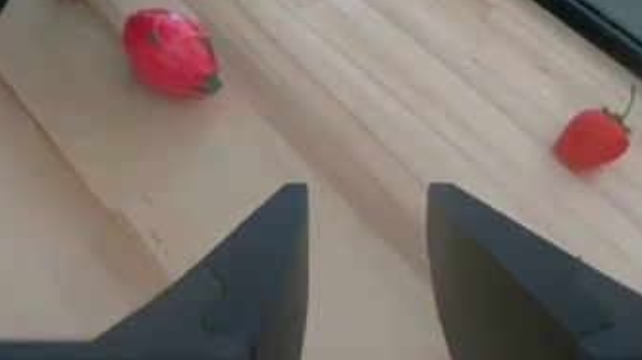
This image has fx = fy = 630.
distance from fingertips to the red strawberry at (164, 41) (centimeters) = 29.3
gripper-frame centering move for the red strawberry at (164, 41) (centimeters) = left 10.4 and down 4.7
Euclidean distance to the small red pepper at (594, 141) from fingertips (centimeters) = 35.8
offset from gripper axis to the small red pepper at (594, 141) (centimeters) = right 17.6 and down 12.1
